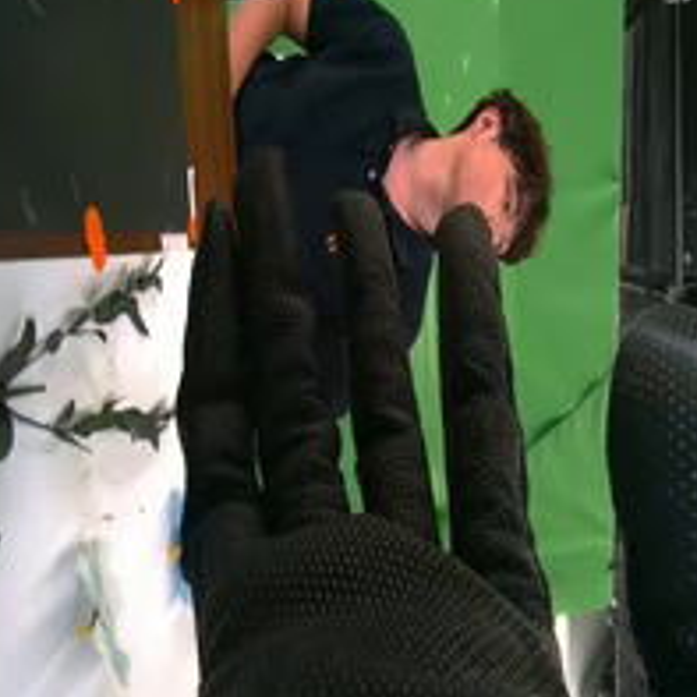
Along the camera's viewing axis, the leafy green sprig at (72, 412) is 20.5 centimeters out.
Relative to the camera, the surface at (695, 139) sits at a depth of 223.2 centimeters.
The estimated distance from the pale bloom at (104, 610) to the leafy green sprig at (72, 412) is 6.3 centimeters.
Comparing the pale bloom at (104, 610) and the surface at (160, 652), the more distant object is the surface at (160, 652).
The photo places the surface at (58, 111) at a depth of 20.2 centimeters.
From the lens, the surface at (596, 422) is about 131.4 centimeters away.
